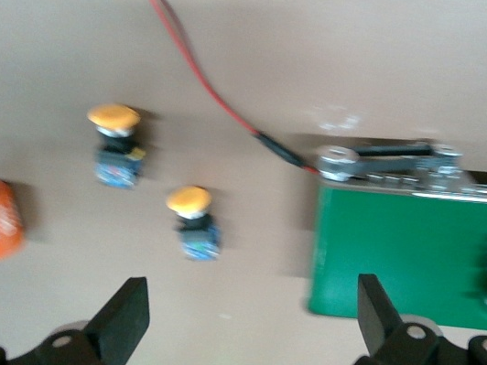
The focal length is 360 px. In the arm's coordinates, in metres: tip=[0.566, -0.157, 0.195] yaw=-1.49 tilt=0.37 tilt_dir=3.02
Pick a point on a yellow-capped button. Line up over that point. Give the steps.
Yellow-capped button: pixel (113, 117)
Going straight down, the gripper lands at: (281, 122)
Offset right in the picture ≈ -0.157 m
Offset up in the picture ≈ 0.014 m
Picture right, in the arm's axes = (cos(yaw), sin(yaw)) = (cos(-1.49), sin(-1.49)) = (0.081, -0.997)
Picture up, in the arm's axes = (-sin(yaw), cos(yaw)) = (0.997, 0.081)
Move = offset right × picture right + offset up × picture up = -0.157 × (0.081, -0.997) + 0.014 × (0.997, 0.081) = (0.001, 0.158) m
Goal = tip + move = (0.566, -0.157) + (0.001, 0.158) = (0.567, 0.001) m
Distance to move = √(0.001² + 0.158²) = 0.158 m
Lined up already (within 0.02 m)? 0.158 ≥ 0.02, so no
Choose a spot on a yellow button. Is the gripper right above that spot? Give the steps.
Yellow button: pixel (188, 200)
Going straight down, the gripper lands at: (281, 122)
Offset right in the picture ≈ -0.098 m
Offset up in the picture ≈ -0.078 m
Picture right, in the arm's axes = (cos(yaw), sin(yaw)) = (cos(-1.49), sin(-1.49)) = (0.081, -0.997)
Picture up, in the arm's axes = (-sin(yaw), cos(yaw)) = (0.997, 0.081)
Move = offset right × picture right + offset up × picture up = -0.098 × (0.081, -0.997) + (-0.078) × (0.997, 0.081) = (-0.086, 0.091) m
Goal = tip + move = (0.566, -0.157) + (-0.086, 0.091) = (0.480, -0.066) m
Distance to move = √((-0.086)² + 0.091²) = 0.125 m
Lined up (within 0.02 m)? 0.125 ≥ 0.02, so no
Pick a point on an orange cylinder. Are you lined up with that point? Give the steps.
Orange cylinder: pixel (3, 237)
Going straight down, the gripper lands at: (281, 122)
Offset right in the picture ≈ -0.308 m
Offset up in the picture ≈ -0.123 m
Picture right, in the arm's axes = (cos(yaw), sin(yaw)) = (cos(-1.49), sin(-1.49)) = (0.081, -0.997)
Picture up, in the arm's axes = (-sin(yaw), cos(yaw)) = (0.997, 0.081)
Move = offset right × picture right + offset up × picture up = -0.308 × (0.081, -0.997) + (-0.123) × (0.997, 0.081) = (-0.148, 0.297) m
Goal = tip + move = (0.566, -0.157) + (-0.148, 0.297) = (0.418, 0.140) m
Distance to move = √((-0.148)² + 0.297²) = 0.332 m
Lined up (within 0.02 m)? 0.332 ≥ 0.02, so no
